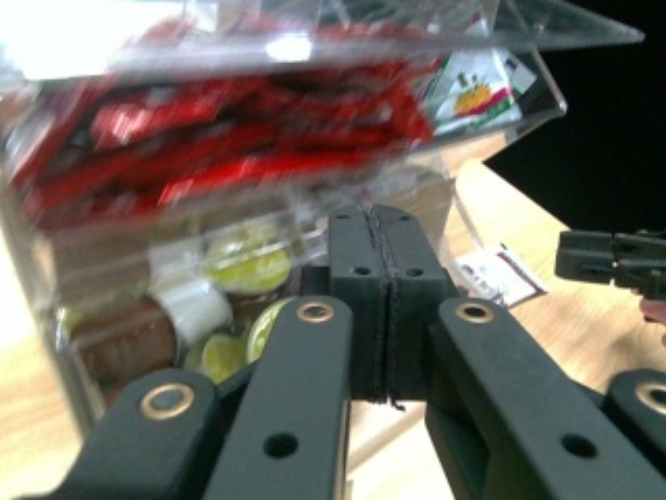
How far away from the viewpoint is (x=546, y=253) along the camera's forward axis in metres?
0.50

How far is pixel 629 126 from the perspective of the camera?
109.3cm

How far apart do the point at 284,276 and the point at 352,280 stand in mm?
176

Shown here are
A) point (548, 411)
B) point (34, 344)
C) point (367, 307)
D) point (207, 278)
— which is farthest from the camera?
point (34, 344)

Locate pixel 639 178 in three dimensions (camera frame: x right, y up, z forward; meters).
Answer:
(0.768, 0.180, 1.112)

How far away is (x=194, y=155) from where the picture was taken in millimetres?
115

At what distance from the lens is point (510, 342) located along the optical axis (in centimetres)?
6.8

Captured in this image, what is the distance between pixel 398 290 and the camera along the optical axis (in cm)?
8.7

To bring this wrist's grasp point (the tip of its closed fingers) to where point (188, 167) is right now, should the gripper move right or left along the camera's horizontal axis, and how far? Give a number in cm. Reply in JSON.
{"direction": "left", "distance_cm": 4.3}

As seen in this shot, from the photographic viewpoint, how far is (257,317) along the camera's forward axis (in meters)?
0.25

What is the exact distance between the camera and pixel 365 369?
0.09 m

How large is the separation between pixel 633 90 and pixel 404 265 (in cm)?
126.2

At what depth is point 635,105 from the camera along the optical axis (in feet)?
3.51

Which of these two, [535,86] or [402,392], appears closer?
[402,392]

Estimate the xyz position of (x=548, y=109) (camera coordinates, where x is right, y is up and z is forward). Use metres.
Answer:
(0.122, 0.080, 0.253)

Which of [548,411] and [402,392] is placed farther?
[402,392]

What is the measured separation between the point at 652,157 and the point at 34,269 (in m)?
1.29

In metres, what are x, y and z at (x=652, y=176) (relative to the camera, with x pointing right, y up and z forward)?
(0.784, 0.181, 1.089)

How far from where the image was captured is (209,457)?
5.6cm

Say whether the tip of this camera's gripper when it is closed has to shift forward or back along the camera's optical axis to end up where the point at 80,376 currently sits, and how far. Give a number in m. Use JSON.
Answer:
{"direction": "forward", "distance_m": 0.077}

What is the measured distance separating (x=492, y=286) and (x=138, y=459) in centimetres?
42.8

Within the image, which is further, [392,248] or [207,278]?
[207,278]

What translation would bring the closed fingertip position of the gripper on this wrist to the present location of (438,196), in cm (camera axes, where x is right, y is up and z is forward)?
(6.9, 3.3, 21.5)

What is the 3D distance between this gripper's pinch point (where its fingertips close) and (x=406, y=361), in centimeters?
3.3

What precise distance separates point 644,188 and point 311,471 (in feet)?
4.38

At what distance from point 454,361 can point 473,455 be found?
0.58 inches

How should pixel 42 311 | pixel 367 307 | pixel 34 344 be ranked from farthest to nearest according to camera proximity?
pixel 34 344 > pixel 42 311 > pixel 367 307
